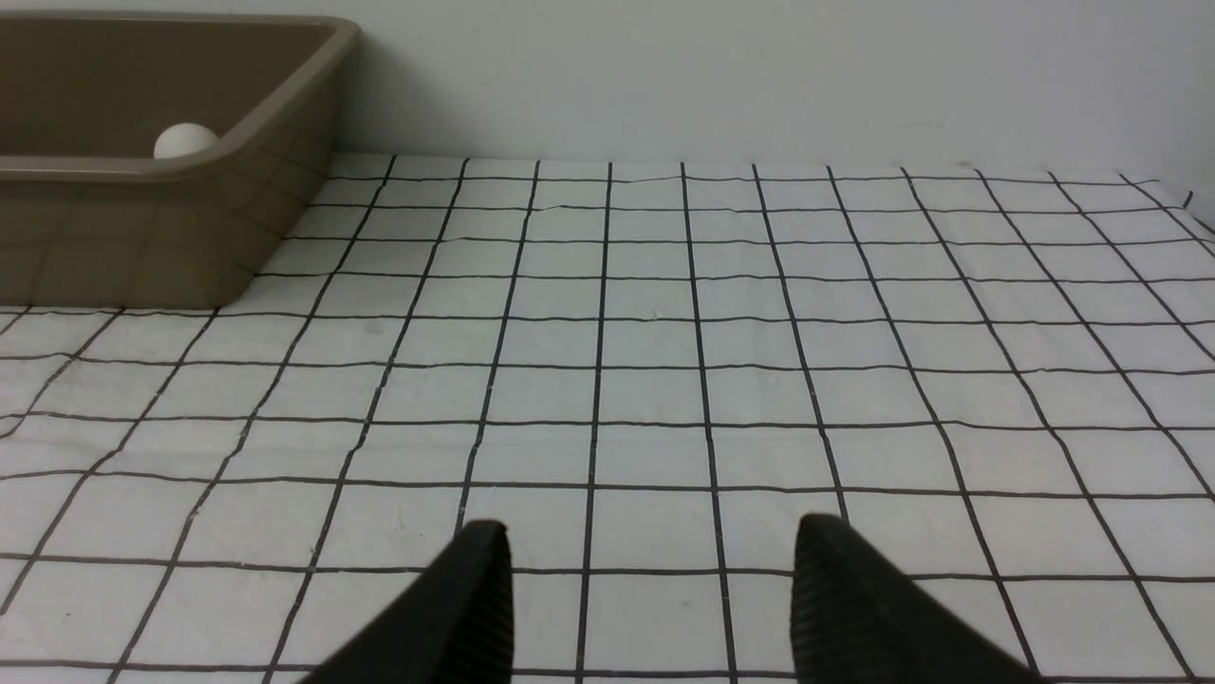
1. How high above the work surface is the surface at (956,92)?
Approximately 0.051 m
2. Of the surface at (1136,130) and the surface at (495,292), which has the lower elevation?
The surface at (495,292)
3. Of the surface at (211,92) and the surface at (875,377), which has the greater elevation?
The surface at (211,92)
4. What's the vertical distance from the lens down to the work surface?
Approximately 0.240 m
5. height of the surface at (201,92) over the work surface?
Approximately 0.049 m
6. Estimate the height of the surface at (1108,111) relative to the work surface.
Approximately 0.041 m
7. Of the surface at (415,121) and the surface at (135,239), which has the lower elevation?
The surface at (415,121)
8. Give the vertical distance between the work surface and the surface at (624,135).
Approximately 0.018 m
